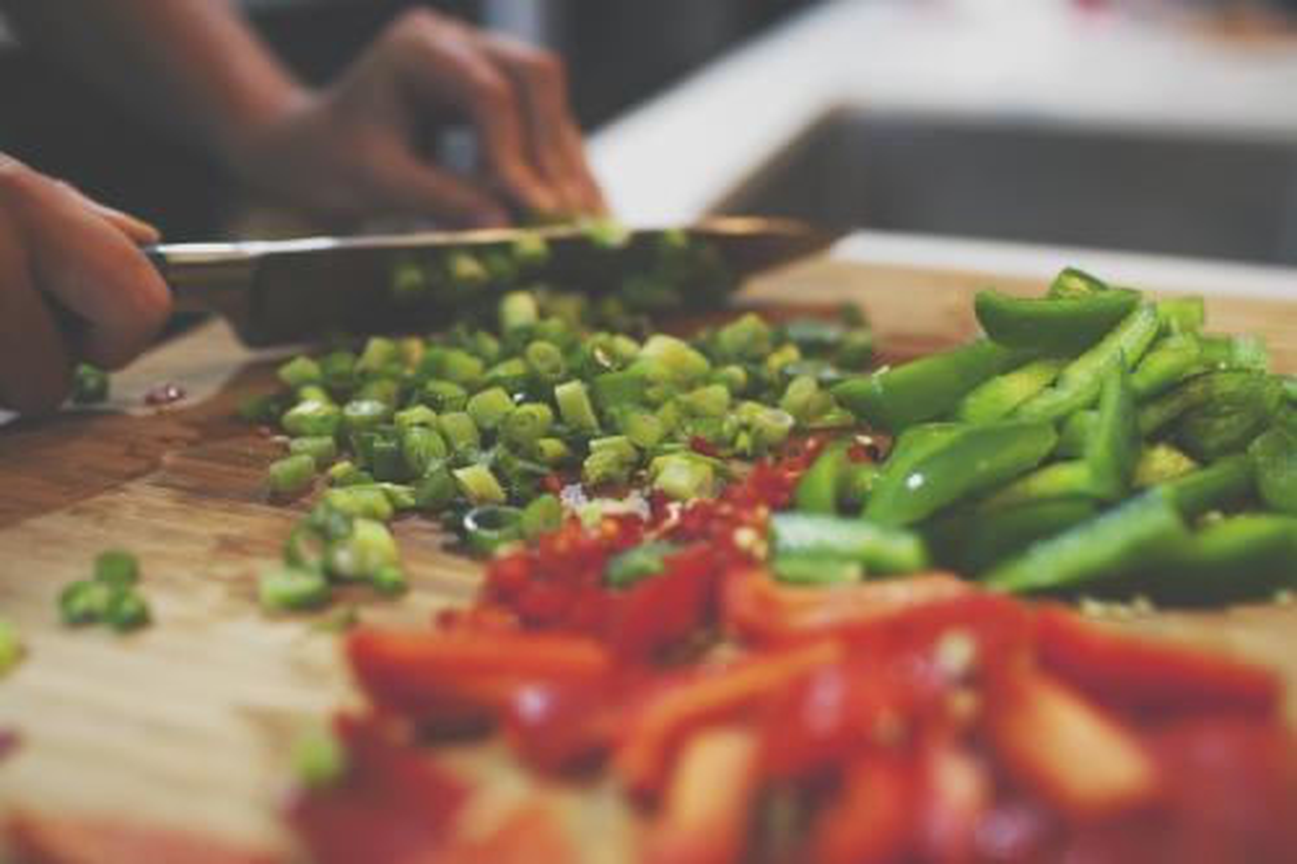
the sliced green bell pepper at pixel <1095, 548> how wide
1.4 cm
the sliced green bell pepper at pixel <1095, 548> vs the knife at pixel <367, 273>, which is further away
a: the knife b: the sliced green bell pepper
a
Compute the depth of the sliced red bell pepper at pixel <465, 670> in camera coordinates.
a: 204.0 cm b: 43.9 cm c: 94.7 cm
b
